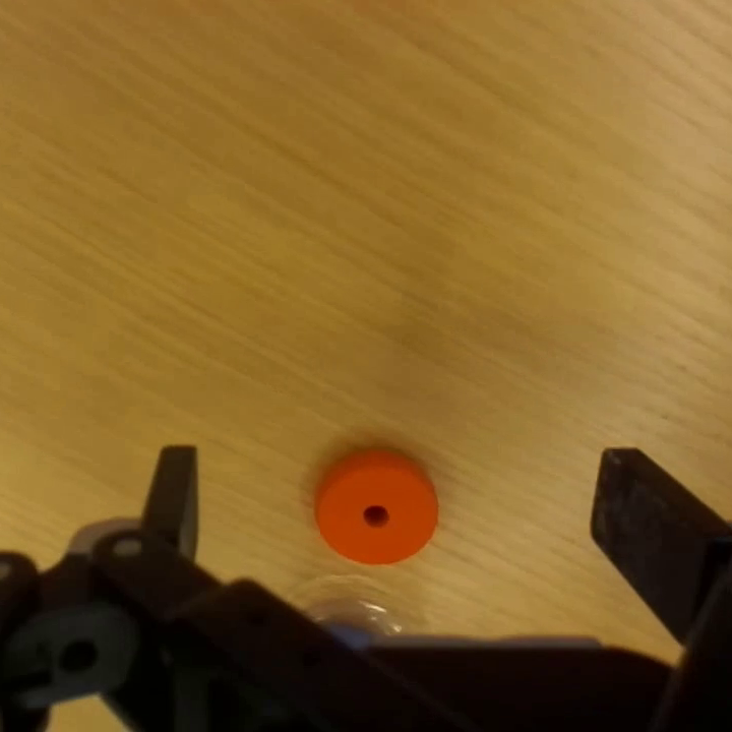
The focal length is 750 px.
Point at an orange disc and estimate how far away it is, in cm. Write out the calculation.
Pixel: (374, 504)
Opposite edges: (315, 506), (437, 506)
Span in the image = 437 - 315 = 122 px
Actual span ~ 3.6 cm
Depth = focal length * actual span / span in the image = 750 * 3.6 / 122 = 22.1 cm
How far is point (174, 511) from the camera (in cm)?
12.7
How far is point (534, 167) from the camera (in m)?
0.192
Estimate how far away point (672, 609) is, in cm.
13.2
